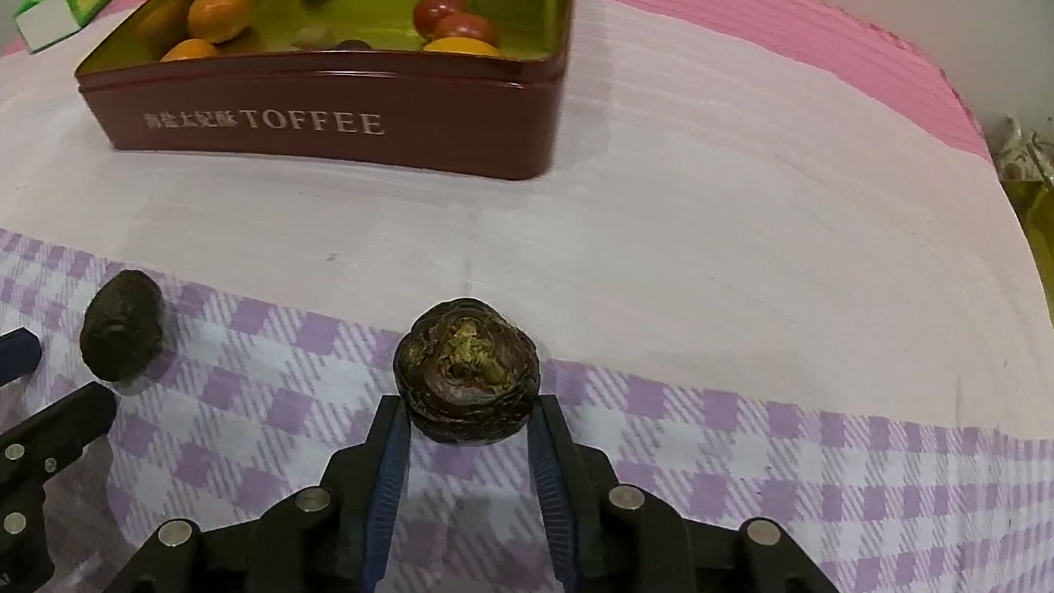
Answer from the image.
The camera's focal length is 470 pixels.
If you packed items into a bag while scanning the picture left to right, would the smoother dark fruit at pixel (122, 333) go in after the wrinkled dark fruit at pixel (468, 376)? no
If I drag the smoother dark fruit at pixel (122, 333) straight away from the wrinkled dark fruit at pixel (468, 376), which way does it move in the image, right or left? left
